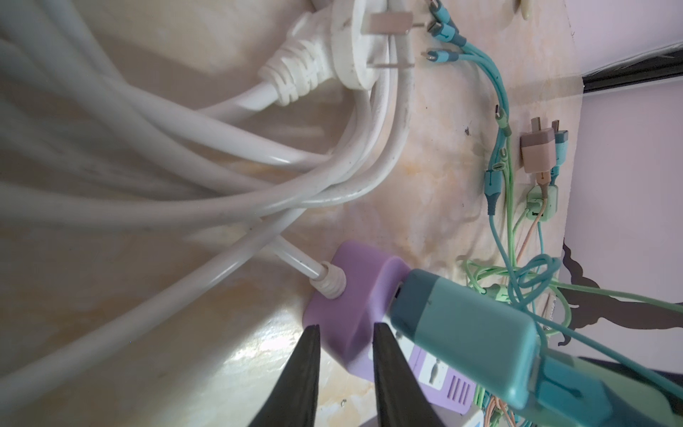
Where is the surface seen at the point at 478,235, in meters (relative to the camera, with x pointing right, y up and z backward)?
(0.135, -0.030, -0.242)

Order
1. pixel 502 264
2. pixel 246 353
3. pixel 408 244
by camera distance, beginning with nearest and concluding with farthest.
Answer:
pixel 246 353 → pixel 408 244 → pixel 502 264

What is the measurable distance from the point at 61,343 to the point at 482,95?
283 mm

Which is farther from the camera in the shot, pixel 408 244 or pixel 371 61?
pixel 408 244

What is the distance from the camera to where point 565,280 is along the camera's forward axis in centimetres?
61.5

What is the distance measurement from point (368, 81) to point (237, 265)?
7.6cm

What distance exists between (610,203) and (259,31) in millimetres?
827

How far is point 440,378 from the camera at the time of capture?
146 mm

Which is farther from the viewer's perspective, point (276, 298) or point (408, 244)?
point (408, 244)

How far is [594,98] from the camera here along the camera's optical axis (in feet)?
2.01

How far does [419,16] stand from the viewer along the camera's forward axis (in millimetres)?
150

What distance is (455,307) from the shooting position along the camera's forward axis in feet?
0.29

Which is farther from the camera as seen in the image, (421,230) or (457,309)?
(421,230)

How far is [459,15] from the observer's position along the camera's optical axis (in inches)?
7.10

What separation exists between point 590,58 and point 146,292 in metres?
0.86

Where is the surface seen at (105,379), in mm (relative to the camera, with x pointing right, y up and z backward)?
(-71, -49, -71)

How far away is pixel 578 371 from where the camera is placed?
0.261 ft

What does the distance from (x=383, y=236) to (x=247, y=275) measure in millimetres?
81

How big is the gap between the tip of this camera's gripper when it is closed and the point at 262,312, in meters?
0.04

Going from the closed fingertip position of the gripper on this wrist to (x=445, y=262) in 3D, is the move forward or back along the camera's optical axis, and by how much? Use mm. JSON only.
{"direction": "forward", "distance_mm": 107}

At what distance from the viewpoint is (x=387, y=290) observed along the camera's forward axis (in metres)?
0.10

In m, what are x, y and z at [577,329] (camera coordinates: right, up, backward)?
(0.572, -0.293, -0.589)

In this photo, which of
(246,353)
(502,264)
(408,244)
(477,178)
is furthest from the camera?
(502,264)

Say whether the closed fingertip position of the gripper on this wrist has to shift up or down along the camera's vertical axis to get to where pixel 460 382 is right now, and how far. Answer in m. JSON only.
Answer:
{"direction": "down", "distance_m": 0.065}

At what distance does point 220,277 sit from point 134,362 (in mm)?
38

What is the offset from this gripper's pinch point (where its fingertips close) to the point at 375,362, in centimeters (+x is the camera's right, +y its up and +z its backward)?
(1.1, 0.0, 1.2)

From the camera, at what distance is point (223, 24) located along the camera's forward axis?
0.08 m
